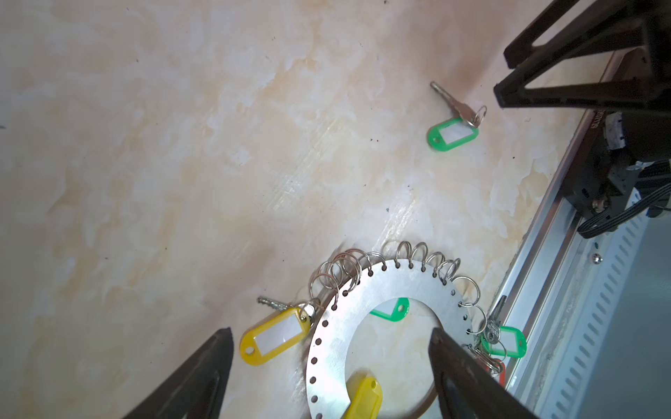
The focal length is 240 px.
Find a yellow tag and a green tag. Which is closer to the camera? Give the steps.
Yellow tag: at (269, 339), depth ≈ 16.1 cm
Green tag: at (448, 134), depth ≈ 20.3 cm
Compare the depths: 16.1 < 20.3
Answer: yellow tag
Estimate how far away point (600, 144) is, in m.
0.237
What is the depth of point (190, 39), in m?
0.162
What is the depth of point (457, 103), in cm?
20.7
